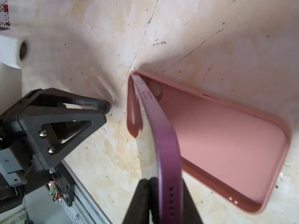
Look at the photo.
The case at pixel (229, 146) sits 2.8in from the gripper's fingertips.
